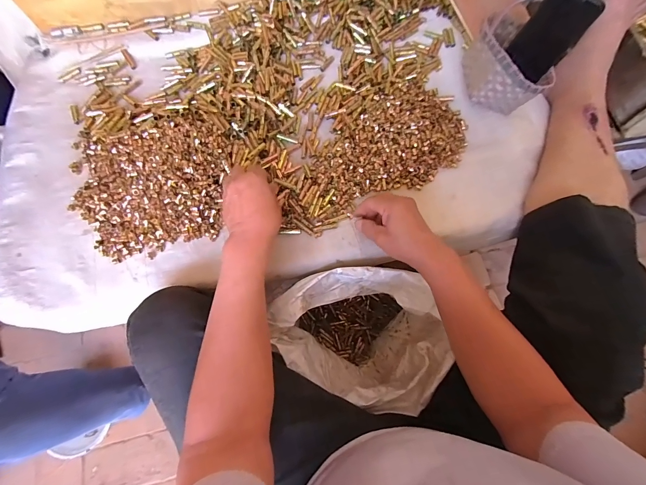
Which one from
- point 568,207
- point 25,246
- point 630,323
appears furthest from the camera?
point 25,246

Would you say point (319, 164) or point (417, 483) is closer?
point (417, 483)

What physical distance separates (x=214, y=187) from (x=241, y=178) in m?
0.119

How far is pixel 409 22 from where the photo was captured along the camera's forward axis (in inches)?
25.38

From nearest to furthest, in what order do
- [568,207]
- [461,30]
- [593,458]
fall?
[593,458], [568,207], [461,30]

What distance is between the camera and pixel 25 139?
22.00 inches

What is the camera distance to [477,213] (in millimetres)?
534

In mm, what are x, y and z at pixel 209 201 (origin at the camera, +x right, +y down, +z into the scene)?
(-187, -67, 507)

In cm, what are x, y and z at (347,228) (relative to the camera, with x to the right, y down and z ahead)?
(4.1, -2.4, 51.0)

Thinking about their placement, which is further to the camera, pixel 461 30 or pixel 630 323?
pixel 461 30

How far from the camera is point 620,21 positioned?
52.0 centimetres

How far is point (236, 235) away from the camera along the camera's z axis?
0.393 m

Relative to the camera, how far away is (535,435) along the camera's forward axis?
349 mm

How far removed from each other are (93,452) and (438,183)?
102.4cm

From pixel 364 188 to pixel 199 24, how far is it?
493 millimetres

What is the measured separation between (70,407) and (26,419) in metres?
0.071

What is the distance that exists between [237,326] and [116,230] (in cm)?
30.8

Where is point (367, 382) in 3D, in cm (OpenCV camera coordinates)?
(9.2, 29.1, 64.4)

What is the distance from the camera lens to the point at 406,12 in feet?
2.126

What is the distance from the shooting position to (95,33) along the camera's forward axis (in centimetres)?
62.3

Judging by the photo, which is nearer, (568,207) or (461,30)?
(568,207)

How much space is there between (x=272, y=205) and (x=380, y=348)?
1.664 ft

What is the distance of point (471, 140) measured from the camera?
559 millimetres
